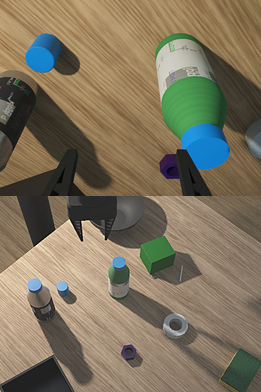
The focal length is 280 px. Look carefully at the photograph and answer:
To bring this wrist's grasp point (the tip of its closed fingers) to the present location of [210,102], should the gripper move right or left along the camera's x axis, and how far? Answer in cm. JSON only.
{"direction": "right", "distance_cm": 5.8}

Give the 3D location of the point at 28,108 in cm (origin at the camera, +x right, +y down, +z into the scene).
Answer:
(-10.8, 1.1, 29.5)

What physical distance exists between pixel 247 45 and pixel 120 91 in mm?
147

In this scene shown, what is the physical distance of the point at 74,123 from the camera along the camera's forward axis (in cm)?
35.9

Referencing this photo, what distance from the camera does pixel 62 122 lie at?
358 mm

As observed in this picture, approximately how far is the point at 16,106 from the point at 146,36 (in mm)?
149

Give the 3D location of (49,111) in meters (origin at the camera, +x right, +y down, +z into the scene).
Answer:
(-0.101, 0.017, 0.348)

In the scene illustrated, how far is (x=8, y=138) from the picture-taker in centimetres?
25.0

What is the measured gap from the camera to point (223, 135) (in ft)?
0.60

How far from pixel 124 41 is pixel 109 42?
0.01 meters

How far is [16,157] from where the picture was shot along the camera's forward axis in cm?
39.7

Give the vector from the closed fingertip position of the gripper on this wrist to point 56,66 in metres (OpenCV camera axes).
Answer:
(-0.081, -0.061, 0.178)

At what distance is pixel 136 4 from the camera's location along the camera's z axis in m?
0.27

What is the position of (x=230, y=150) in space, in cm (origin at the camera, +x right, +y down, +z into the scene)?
(13.7, 7.2, 38.3)

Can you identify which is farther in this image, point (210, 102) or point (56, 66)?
point (56, 66)

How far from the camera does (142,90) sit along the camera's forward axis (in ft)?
1.07

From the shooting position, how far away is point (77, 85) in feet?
1.06

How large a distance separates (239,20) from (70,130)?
0.24 m

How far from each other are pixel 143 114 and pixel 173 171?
105mm

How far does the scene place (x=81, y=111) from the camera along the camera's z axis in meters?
0.35

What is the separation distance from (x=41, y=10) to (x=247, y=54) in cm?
21.8
